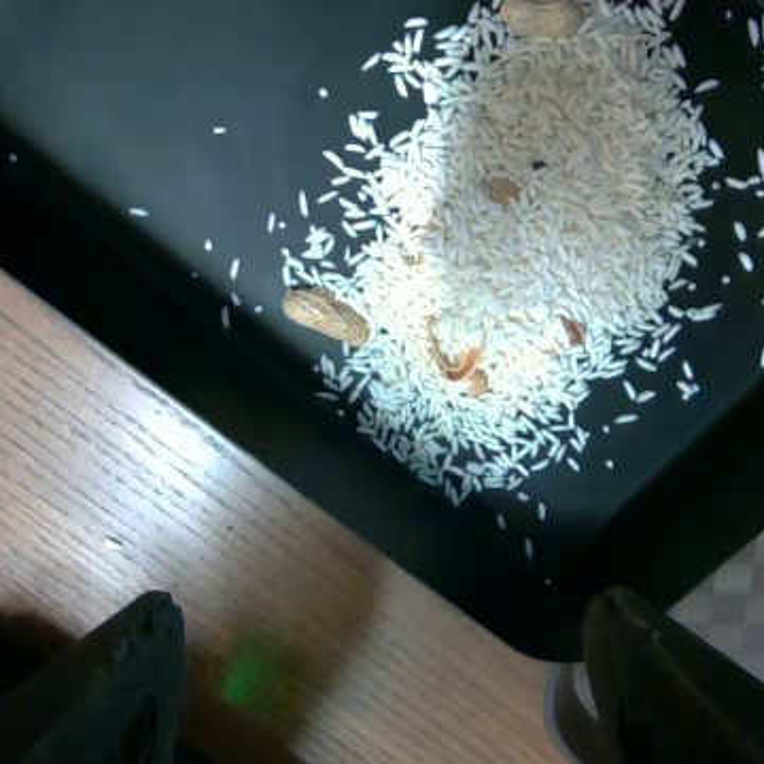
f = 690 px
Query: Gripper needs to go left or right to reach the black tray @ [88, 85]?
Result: left
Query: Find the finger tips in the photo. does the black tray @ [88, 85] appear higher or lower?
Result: higher
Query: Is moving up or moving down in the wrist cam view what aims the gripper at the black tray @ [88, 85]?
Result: up
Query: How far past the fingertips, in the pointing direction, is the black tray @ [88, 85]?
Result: about 14.3 centimeters
